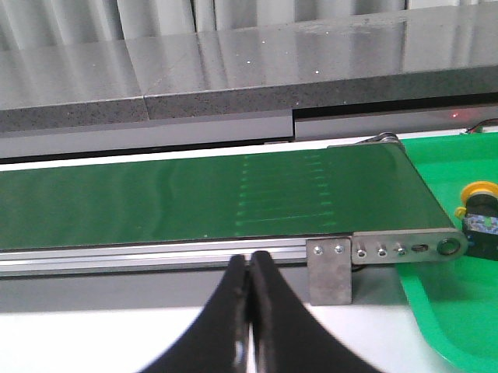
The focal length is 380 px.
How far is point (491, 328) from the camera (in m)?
0.282
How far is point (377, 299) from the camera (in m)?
0.321
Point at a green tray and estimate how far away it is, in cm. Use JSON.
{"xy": [455, 311], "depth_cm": 29.8}
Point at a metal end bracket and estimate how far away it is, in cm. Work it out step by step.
Pixel: (331, 269)
Edges: (308, 272), (351, 271)
Apparent span = sqrt((351 - 308)**2 + (272 - 271)**2) = 43 px
Actual span ~ 3.3 cm
Distance = focal length * actual span / apparent span = 380 * 3.3 / 43 = 29.2 cm
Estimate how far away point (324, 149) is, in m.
0.416
